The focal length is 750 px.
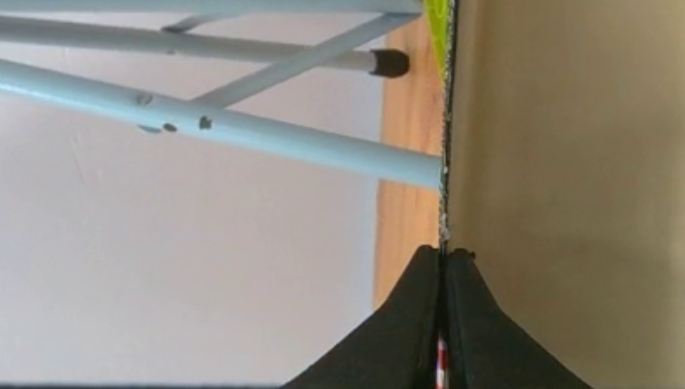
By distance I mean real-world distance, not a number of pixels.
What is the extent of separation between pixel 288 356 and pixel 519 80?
2.107ft

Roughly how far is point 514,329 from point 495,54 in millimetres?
60

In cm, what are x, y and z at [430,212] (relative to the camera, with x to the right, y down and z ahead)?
(5.6, 1.1, 46.7)

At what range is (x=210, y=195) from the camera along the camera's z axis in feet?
2.136

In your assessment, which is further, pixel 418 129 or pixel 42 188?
pixel 42 188

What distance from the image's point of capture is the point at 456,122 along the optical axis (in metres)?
0.139

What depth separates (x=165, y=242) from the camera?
66.7cm

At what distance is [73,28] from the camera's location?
390 mm

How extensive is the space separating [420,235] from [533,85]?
36.6 cm

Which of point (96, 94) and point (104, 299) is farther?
point (104, 299)

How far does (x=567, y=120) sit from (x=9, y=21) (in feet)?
0.981

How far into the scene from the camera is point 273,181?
65.2 cm

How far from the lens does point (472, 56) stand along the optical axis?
5.39 inches

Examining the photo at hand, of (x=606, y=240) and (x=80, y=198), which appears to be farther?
(x=80, y=198)

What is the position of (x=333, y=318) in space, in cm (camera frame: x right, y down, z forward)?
(-0.6, 11.8, 73.2)

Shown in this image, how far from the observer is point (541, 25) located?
0.138m

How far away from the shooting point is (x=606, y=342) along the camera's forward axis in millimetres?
145
